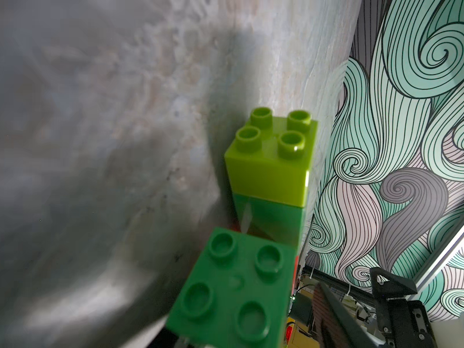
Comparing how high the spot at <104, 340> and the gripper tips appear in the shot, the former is lower.
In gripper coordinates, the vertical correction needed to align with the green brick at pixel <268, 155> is 6 centimetres up.
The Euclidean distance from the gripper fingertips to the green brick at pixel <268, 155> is 6 centimetres.
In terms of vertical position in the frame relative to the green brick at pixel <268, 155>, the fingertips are further down.
